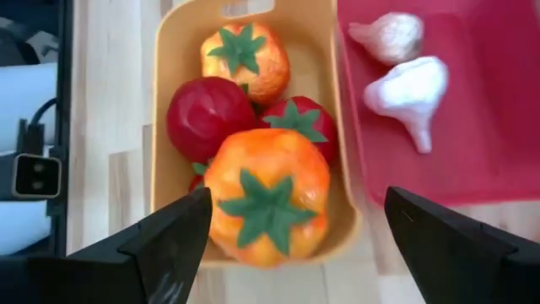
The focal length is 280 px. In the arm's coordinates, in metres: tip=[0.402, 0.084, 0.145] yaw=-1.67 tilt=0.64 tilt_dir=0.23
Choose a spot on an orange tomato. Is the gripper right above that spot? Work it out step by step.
Orange tomato: at (267, 176)
Where the gripper would land: (307, 204)
Error right in the image ≈ -0.018 m
Error up in the image ≈ 0.013 m
Image right, in the arm's axes = (cos(yaw), sin(yaw)) = (cos(-1.67), sin(-1.67)) = (-0.099, -0.995)
Image up, in the arm's axes = (-sin(yaw), cos(yaw)) = (0.995, -0.099)
Move = error right · image right + error up · image up = -0.018 · (-0.099, -0.995) + 0.013 · (0.995, -0.099) = (0.015, 0.017) m
Target = tip + move = (0.402, 0.084) + (0.015, 0.017) = (0.417, 0.101) m
Distance to move = √(0.015² + 0.017²) = 0.023 m
Lined up (within 0.02 m)? 0.023 ≥ 0.02, so no
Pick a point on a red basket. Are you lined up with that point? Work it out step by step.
Red basket: at (481, 165)
Where the gripper would land: (307, 204)
Error right in the image ≈ 0.128 m
Error up in the image ≈ 0.036 m
Image right, in the arm's axes = (cos(yaw), sin(yaw)) = (cos(-1.67), sin(-1.67)) = (-0.099, -0.995)
Image up, in the arm's axes = (-sin(yaw), cos(yaw)) = (0.995, -0.099)
Move = error right · image right + error up · image up = 0.128 · (-0.099, -0.995) + 0.036 · (0.995, -0.099) = (0.023, -0.131) m
Target = tip + move = (0.402, 0.084) + (0.023, -0.131) = (0.425, -0.047) m
Distance to move = √(0.023² + (-0.131)²) = 0.133 m
Lined up (within 0.02 m)? 0.133 ≥ 0.02, so no
